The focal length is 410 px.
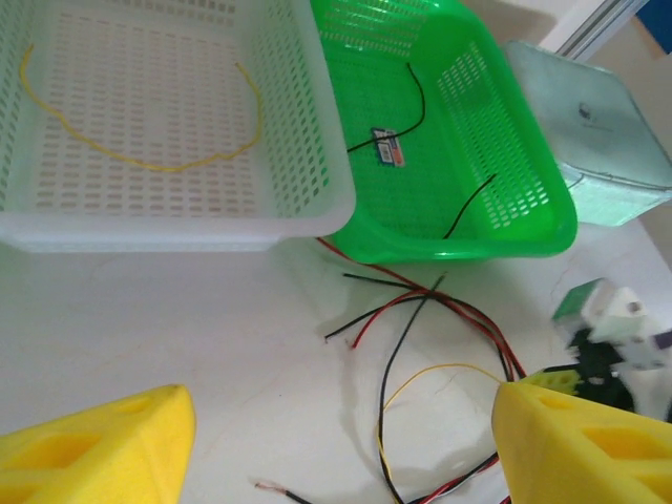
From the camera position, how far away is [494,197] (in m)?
0.481

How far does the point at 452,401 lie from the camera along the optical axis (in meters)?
0.374

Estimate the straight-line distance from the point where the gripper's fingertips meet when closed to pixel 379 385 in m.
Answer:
0.276

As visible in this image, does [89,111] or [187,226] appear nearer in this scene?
[187,226]

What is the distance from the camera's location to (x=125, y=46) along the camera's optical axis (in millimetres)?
408

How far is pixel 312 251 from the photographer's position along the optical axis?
0.390 meters

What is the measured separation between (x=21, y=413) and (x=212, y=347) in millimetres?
122

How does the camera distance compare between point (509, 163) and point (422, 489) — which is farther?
point (509, 163)

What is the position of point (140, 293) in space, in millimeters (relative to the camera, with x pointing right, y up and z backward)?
(-151, -32, -315)

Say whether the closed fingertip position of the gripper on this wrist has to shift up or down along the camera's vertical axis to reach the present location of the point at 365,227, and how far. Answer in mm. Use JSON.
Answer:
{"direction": "up", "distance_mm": 53}

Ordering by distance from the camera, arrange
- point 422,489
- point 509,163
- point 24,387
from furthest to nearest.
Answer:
point 509,163 > point 422,489 > point 24,387

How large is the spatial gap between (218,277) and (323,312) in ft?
0.312

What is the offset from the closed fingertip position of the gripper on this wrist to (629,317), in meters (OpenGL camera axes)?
(0.157, -0.001, -0.128)

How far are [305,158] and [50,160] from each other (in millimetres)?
204

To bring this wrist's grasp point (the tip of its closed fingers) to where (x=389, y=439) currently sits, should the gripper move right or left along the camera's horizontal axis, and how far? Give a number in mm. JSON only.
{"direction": "right", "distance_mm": 41}

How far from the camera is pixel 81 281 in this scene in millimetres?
303

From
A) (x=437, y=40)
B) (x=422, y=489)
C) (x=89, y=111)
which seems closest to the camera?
(x=422, y=489)

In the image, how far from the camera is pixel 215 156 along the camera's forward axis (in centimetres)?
38.9

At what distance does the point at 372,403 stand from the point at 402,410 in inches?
1.13

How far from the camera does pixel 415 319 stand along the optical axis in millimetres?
398

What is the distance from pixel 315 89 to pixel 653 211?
0.656 metres

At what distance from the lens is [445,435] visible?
1.170ft

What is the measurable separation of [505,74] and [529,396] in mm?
496

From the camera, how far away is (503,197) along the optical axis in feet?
1.544

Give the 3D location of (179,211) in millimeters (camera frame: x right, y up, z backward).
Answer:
(-134, 34, -351)

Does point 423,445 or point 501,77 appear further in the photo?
point 501,77

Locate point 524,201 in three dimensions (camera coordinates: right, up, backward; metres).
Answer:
(0.204, 0.055, -0.447)
